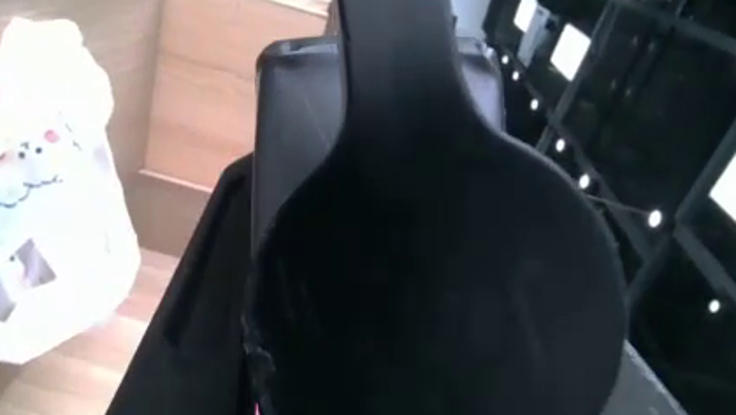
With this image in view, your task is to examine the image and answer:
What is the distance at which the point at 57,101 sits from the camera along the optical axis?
0.441m

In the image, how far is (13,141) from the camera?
1.392ft

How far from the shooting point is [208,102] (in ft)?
2.852

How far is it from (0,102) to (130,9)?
0.327 m

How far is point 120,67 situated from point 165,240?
335 mm

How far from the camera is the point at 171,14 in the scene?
81.6cm

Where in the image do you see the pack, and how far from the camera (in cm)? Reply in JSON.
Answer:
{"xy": [37, 215], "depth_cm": 44.2}

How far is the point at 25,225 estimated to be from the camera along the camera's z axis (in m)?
0.440

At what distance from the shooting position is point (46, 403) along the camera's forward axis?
618 mm

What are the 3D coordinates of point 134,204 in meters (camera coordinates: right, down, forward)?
(-0.388, -0.005, 0.915)

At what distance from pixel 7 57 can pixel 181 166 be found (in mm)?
496

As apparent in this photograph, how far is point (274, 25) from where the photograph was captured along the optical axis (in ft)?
2.700

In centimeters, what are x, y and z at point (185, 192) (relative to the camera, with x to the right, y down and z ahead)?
(-29.9, -2.5, 91.0)

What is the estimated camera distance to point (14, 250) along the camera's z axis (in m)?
0.447
